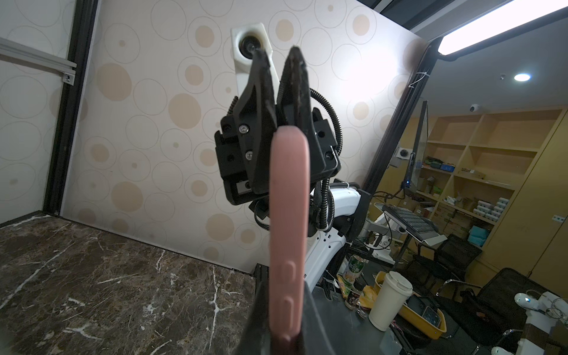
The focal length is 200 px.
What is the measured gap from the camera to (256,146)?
12.2cm

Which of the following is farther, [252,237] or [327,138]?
[252,237]

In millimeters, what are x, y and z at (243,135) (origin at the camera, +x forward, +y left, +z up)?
(154, 30, 31)

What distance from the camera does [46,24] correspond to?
0.506m

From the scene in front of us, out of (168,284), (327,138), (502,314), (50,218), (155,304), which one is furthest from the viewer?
(502,314)

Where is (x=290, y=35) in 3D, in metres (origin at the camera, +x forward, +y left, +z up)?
(0.637, -0.028, 0.426)

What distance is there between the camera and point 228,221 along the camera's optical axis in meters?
0.753

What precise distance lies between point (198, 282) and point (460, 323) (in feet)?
7.726

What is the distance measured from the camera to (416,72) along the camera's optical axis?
67.5 centimetres

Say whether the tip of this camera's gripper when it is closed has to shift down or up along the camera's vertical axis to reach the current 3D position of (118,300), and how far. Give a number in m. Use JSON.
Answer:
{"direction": "down", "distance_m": 0.220}

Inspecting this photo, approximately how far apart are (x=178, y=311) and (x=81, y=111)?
653 mm

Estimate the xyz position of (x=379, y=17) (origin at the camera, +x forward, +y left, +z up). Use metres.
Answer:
(0.646, -0.319, 0.487)

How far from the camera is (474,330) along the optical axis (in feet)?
5.572

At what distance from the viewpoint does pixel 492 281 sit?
2.043 metres

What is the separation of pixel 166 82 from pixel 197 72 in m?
0.103

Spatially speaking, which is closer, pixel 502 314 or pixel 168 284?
pixel 168 284

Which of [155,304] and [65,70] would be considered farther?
[65,70]

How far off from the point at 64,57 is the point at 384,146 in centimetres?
102.9

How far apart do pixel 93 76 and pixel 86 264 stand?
524 mm

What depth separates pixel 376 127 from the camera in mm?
723

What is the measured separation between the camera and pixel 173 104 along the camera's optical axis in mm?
653

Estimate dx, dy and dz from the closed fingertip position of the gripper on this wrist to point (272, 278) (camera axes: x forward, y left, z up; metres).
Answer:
(-0.034, 0.002, 0.023)

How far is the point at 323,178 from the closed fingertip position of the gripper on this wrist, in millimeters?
95

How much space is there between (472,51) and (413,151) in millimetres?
278

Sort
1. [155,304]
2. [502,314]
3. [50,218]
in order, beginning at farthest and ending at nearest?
[502,314]
[50,218]
[155,304]

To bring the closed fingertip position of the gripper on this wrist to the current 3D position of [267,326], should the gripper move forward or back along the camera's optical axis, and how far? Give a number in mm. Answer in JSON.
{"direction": "back", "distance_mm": 30}

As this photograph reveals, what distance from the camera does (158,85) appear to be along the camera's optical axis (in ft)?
2.092
